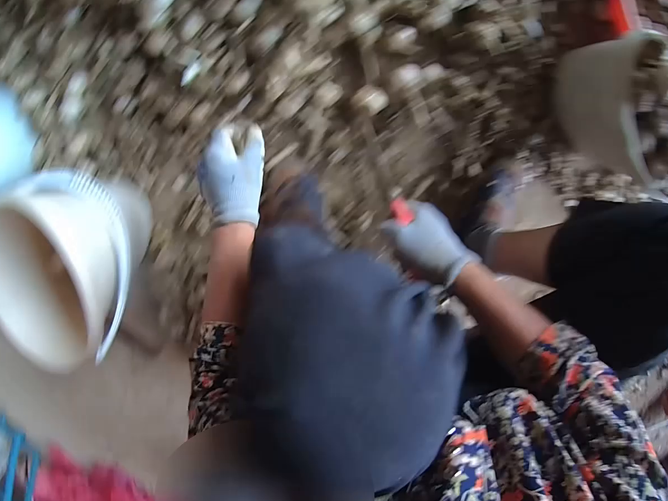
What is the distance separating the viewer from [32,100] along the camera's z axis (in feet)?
1.37

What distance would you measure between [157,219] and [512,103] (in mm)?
658

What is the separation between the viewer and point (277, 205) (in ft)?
1.81

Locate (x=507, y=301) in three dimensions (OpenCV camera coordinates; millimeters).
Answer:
(180, 49, 321)

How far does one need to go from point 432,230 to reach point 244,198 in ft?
0.69

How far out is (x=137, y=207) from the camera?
0.55 metres

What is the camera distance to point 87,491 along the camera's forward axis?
98.4 cm

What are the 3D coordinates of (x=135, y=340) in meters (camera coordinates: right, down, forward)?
(-0.474, 0.209, 0.705)

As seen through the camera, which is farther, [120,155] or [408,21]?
[120,155]

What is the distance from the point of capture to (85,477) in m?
1.00

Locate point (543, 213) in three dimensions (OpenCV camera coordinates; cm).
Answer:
(40.2, -7.9, 57.0)

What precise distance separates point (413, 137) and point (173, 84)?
39.3cm

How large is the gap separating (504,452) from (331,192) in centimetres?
46.1

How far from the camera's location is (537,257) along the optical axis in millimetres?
411

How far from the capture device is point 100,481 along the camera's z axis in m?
1.00

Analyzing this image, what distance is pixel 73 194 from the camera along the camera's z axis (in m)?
0.41

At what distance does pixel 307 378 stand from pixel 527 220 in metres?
0.59

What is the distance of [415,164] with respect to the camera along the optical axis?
552 mm

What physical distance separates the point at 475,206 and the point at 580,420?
1.256 ft
